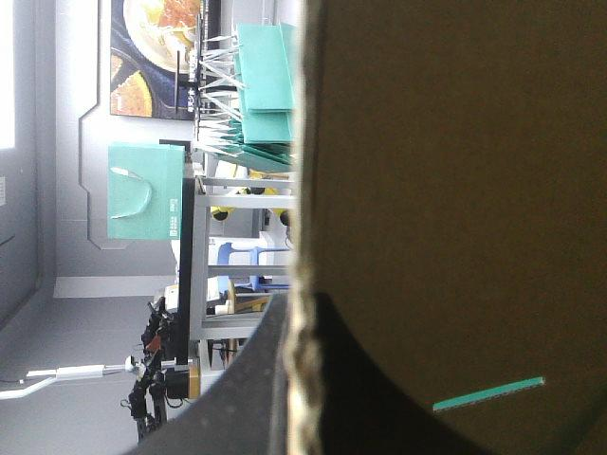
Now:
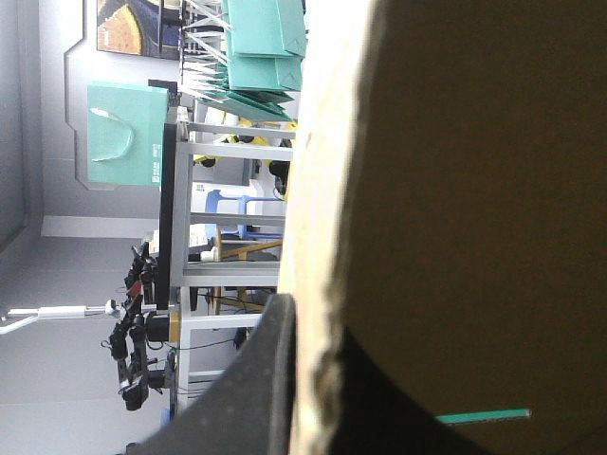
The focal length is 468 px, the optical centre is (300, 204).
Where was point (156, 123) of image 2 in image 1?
[172, 179]
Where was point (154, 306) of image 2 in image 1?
[173, 362]
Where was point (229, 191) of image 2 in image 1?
[240, 244]
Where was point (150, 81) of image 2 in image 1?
[162, 142]
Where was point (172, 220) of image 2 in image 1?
[190, 273]
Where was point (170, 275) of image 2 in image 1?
[189, 328]
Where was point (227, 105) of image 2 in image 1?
[241, 158]
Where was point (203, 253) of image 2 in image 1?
[217, 307]
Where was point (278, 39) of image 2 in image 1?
[288, 94]
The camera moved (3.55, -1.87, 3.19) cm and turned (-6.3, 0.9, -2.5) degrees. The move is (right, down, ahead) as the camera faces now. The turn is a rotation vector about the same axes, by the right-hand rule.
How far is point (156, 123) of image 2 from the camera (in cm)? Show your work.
In image 1: (172, 179)
Lens distortion: small
Without the rotation = (172, 179) rotated by (6.3, -0.9, 2.5) degrees = (165, 121)
Shift in x = 165 − 156 = 9 px, too small to triangulate
Estimated depth ≈ 236.1 cm
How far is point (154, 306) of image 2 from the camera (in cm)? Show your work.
In image 1: (173, 362)
Lens distortion: small
Without the rotation = (173, 362) rotated by (6.3, -0.9, 2.5) degrees = (163, 301)
Shift in x = 163 − 154 = 9 px, too small to triangulate
Estimated depth ≈ 219.6 cm
